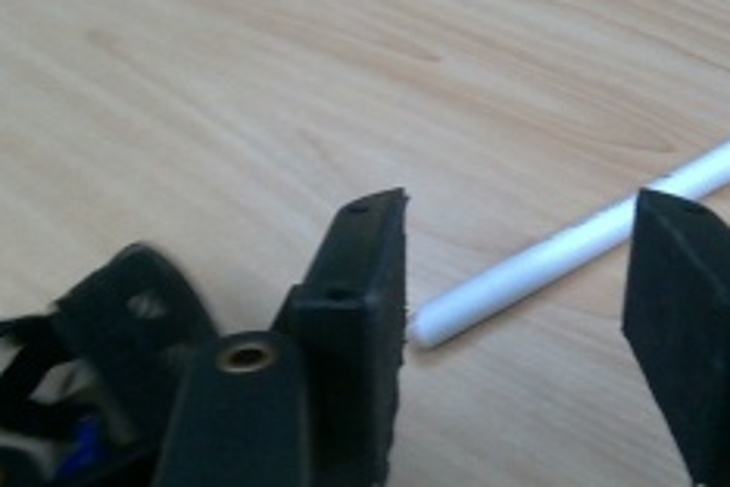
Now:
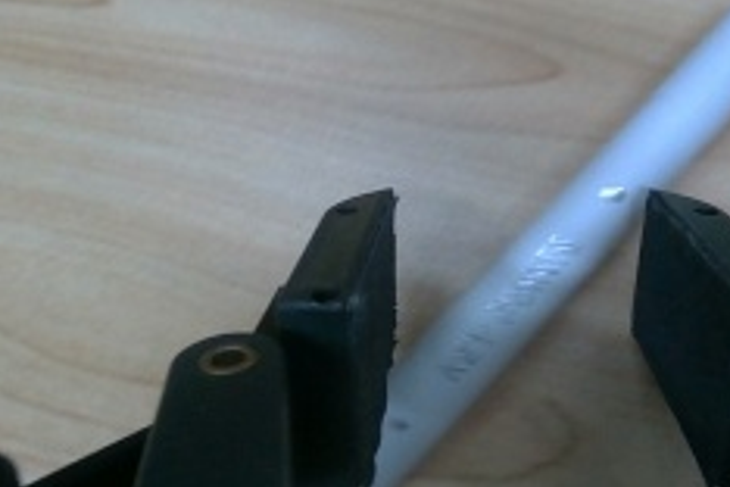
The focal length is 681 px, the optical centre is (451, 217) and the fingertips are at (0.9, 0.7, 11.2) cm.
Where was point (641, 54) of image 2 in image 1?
[665, 138]
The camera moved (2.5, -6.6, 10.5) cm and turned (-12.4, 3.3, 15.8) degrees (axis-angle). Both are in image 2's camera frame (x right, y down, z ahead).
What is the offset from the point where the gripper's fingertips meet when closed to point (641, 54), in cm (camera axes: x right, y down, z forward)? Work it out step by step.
Match in image 1: (665, 138)
Lens distortion: small
Corrected for the turn = (665, 138) rotated by (12.4, -3.3, -15.8) degrees = (583, -67)
Shift in y = -67 - 54 = -121 px
Pixels from centre = -67 - 217 = -284 px
Depth = (focal length * move down - pixels from centre * move ahead) / shift = (681 * (-6.6) - (-284) * 10.5) / (-121) = (-4494.6 - (-2982)) / (-121) = -1512.6 / (-121) = 12.5 cm
Right of the camera = (x - centre x) * depth / focal length = (641 - 451) * 12.5 / 681 = 3.5 cm
Down from the camera = (y - centre y) * depth / focal length = (54 - 217) * 12.5 / 681 = -3.0 cm
From the fingertips = (right, down, depth) - fingertips = (3.5, -3.0, 12.5) - (0.9, 0.7, 11.2) = (2.6, -3.7, 1.3) cm
If I closed now, would that point be between the fingertips? no
